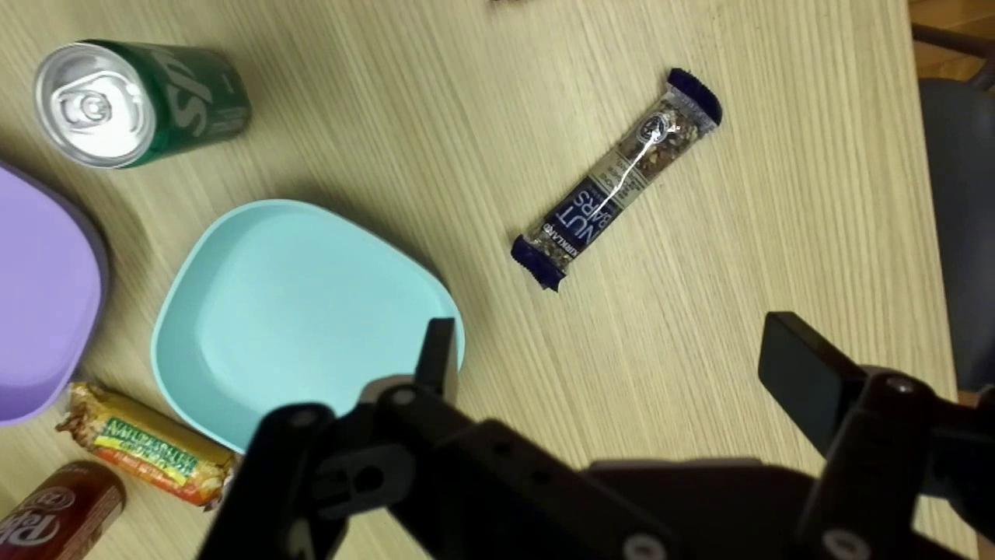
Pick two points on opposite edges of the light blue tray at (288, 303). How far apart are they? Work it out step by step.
Actual size ~ 18.7 cm
Edges: (151, 360), (423, 268)
Size in pixels = sqrt((423 - 151)**2 + (360 - 268)**2) = 287 px
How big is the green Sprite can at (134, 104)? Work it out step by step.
Actual size ~ 10.8 cm
Edges: (34, 104), (249, 104)
Size in pixels = 249 - 34 = 215 px
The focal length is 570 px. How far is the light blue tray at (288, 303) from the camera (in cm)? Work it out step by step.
Depth = focal length * actual size / size in pixels = 570 * 18.7 / 287 = 37.1 cm
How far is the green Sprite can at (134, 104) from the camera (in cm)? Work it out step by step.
Depth = focal length * actual size / size in pixels = 570 * 10.8 / 215 = 28.6 cm
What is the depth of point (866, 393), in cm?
10.8
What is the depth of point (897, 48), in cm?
35.6
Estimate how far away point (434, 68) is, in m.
0.350
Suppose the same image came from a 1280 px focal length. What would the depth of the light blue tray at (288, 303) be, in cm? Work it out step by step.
Depth = focal length * actual size / size in pixels = 1280 * 18.7 / 287 = 83.4 cm
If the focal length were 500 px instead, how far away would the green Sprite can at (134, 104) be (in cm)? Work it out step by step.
Depth = focal length * actual size / size in pixels = 500 * 10.8 / 215 = 25.1 cm
